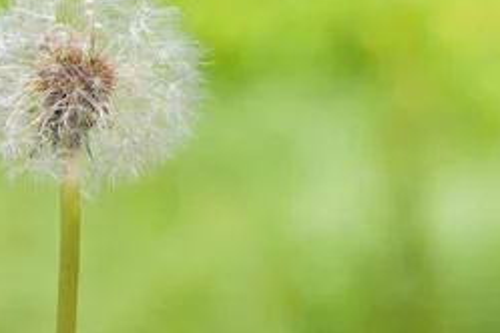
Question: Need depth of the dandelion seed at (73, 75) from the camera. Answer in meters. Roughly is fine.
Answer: 0.36

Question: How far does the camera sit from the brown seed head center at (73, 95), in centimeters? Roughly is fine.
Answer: 35

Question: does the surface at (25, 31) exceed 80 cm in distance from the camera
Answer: no

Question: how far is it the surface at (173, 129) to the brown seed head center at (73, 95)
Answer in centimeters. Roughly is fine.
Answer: 3

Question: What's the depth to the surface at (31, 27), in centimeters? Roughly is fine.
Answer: 37

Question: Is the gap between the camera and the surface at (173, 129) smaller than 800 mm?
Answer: yes

